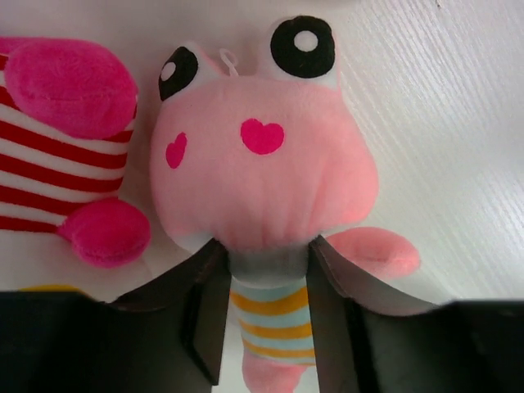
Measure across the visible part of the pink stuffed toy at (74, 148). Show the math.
True span: about 8.3 cm
Opposite edges: (74, 40), (74, 250)
Apparent span = 250 - 40 = 210 px
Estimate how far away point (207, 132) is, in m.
0.12
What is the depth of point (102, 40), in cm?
16.9
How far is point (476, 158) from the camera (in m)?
0.20
